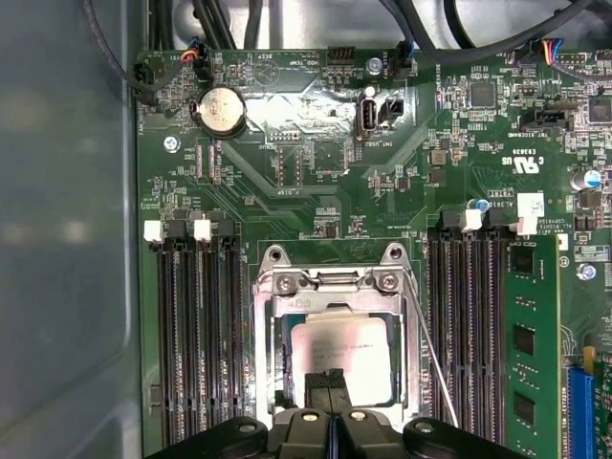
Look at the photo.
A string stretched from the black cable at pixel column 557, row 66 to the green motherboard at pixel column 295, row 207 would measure 5.1 in.
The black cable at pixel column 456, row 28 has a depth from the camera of 7.2 in.
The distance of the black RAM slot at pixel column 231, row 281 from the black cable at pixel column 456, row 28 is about 6.4 in.
